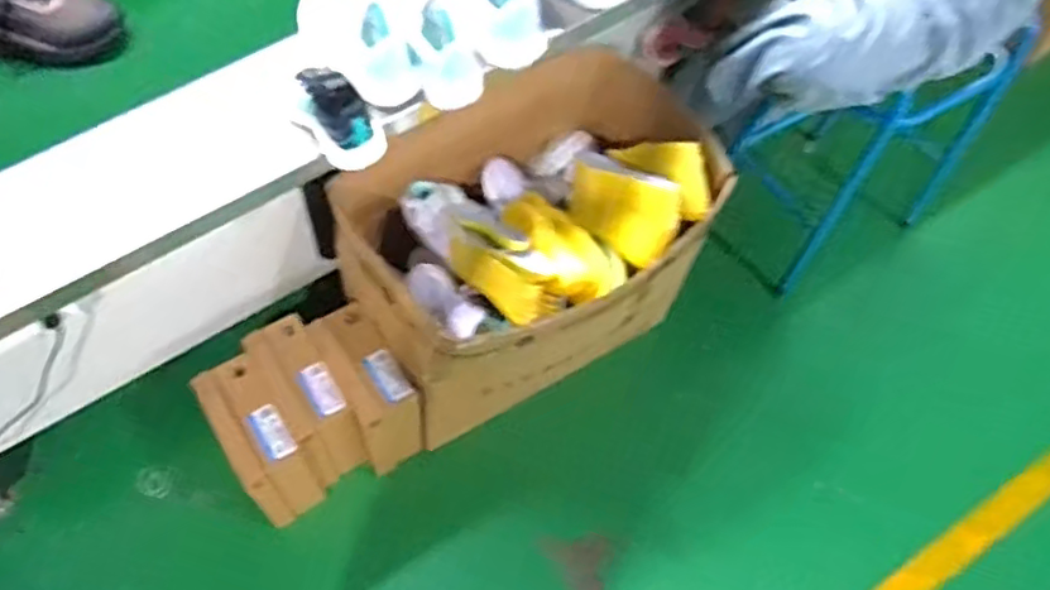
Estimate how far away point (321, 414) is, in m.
1.503
